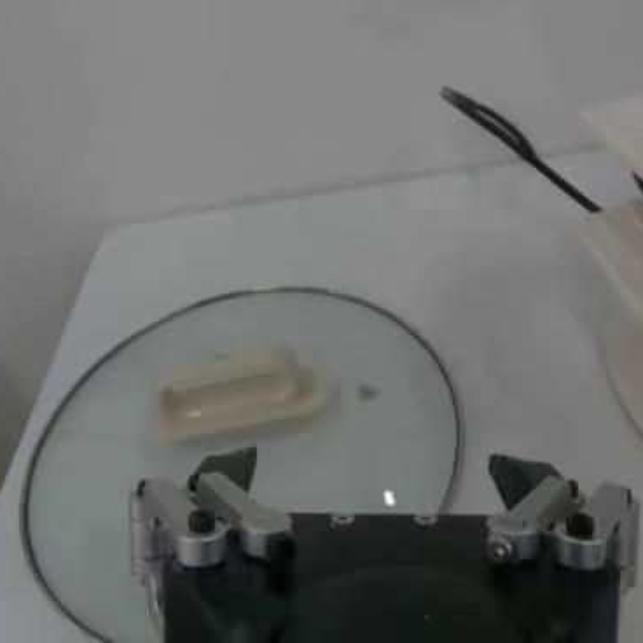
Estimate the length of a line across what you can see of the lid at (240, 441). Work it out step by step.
True span: about 28.1 cm
Endpoints: (23, 540), (433, 354)
Span in the image = sqrt((433 - 23)^2 + (540 - 354)^2) = 450 px
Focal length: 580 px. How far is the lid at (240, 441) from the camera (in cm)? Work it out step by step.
Distance = focal length * true span / span in the image = 580 * 28.1 / 450 = 36.2 cm
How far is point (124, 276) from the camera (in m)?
0.52
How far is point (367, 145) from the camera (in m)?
0.57
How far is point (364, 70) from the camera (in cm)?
52.3
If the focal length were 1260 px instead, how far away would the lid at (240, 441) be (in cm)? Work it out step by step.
Distance = focal length * true span / span in the image = 1260 * 28.1 / 450 = 78.7 cm
